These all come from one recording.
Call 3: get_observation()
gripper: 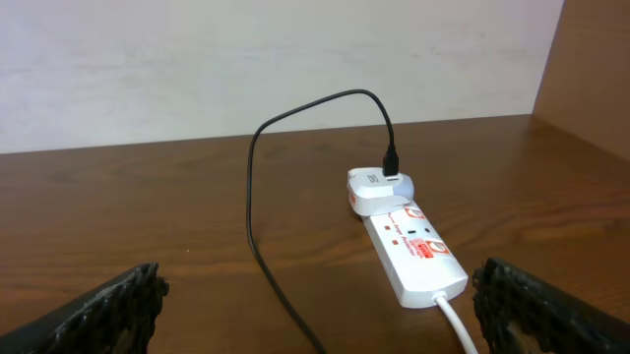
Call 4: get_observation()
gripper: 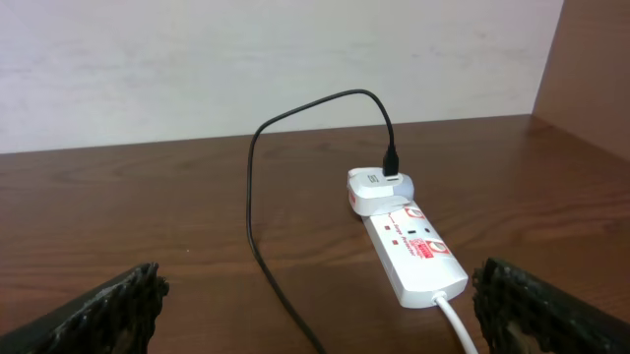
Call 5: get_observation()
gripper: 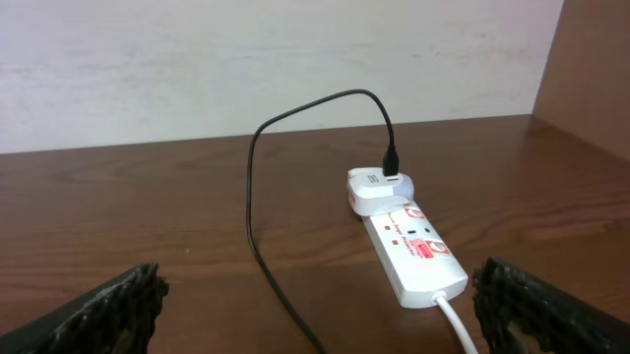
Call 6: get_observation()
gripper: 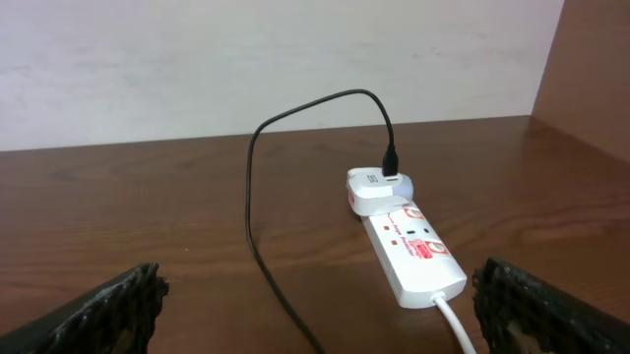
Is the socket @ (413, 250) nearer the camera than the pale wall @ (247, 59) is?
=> Yep.
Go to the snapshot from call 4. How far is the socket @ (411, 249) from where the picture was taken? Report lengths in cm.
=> 30.1 cm.
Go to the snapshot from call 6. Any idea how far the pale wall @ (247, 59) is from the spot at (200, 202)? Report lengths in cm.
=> 26.8 cm.
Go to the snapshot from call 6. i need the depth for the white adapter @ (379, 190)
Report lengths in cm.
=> 34.3 cm.
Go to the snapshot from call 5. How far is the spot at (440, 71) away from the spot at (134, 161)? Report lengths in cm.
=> 57.6 cm.
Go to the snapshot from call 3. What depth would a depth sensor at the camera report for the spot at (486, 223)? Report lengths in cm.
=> 36.8 cm.
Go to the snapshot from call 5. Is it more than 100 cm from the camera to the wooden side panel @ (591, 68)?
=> Nope.
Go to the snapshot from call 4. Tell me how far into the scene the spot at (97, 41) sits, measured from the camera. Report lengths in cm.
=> 49.9 cm.
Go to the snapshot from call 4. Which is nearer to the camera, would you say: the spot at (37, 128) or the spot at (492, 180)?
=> The spot at (492, 180).
